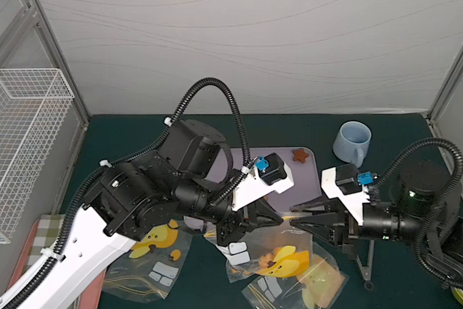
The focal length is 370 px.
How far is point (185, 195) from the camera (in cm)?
48.2
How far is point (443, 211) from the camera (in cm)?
45.1
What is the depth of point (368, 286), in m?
0.868
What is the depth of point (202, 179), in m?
0.477
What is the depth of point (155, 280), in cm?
86.7
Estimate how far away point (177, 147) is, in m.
0.454
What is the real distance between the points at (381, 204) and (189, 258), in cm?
53.2
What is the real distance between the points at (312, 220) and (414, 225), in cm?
14.1
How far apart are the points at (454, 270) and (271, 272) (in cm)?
30.9
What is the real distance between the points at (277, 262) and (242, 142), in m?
0.278
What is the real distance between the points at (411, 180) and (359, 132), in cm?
66.0
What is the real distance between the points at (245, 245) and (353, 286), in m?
0.414
